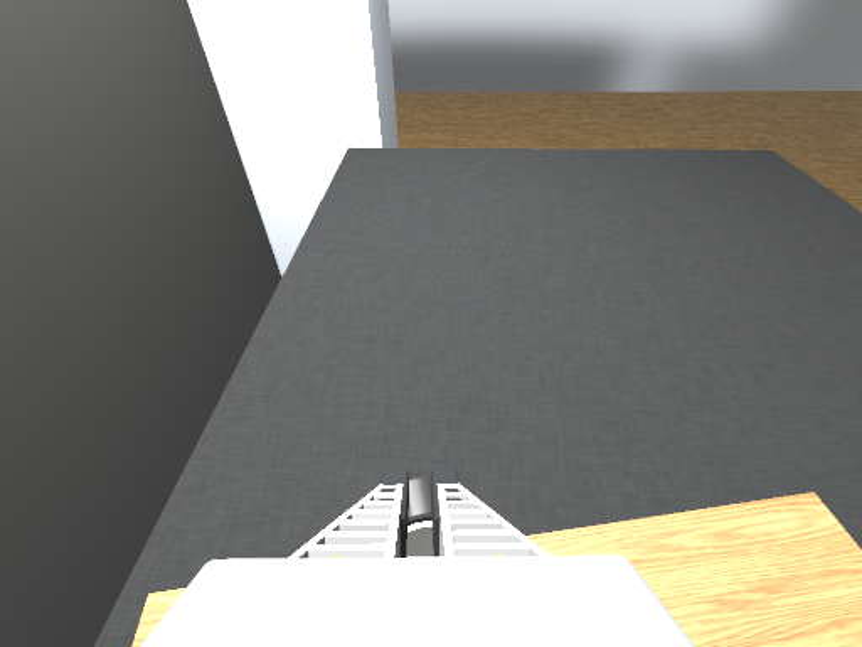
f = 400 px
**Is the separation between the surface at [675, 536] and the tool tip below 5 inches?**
no

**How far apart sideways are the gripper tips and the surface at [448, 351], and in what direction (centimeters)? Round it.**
That's 3 centimeters right.

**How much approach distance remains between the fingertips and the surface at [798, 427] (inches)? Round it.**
It's 9 inches.

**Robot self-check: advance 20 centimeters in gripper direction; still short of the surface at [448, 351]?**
yes

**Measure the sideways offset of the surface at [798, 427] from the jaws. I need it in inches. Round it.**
Just about 14 inches right.

